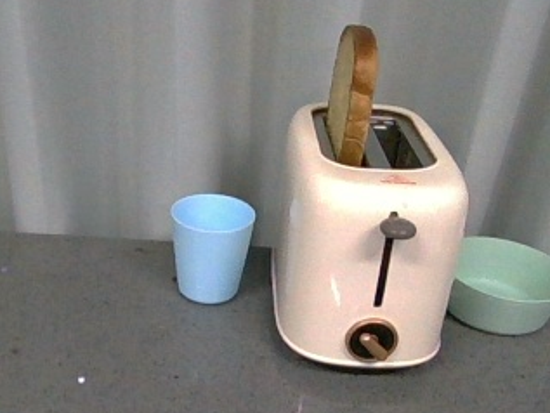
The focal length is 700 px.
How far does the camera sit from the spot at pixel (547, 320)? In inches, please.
approx. 25.7 in

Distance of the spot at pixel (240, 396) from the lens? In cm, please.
approx. 53.2 cm

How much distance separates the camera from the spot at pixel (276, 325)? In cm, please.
approx. 59.8 cm

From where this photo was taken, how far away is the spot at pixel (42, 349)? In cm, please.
approx. 55.8 cm

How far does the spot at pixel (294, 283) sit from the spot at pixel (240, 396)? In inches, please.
approx. 4.0 in

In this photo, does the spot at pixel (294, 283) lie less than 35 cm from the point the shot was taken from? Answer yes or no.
no

